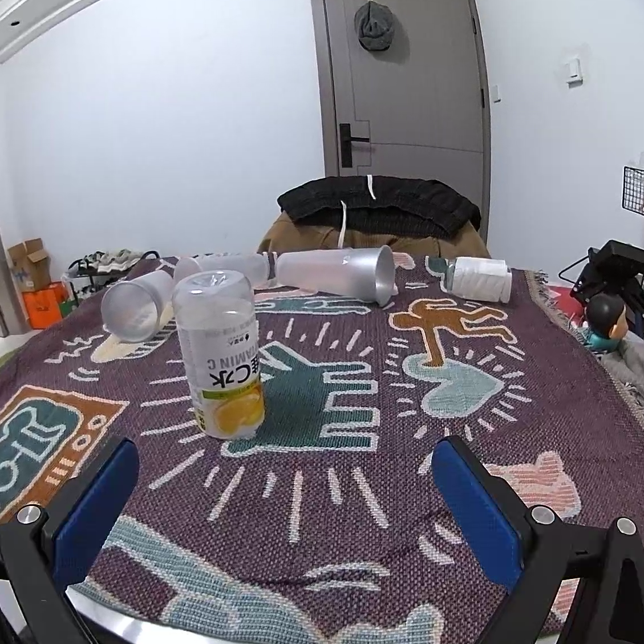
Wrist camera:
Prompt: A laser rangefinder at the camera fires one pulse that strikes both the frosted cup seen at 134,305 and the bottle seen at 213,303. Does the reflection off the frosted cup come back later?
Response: Yes

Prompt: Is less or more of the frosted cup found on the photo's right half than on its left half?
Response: Less

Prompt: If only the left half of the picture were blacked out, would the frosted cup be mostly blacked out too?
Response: Yes

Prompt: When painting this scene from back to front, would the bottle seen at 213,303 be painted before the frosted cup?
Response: No

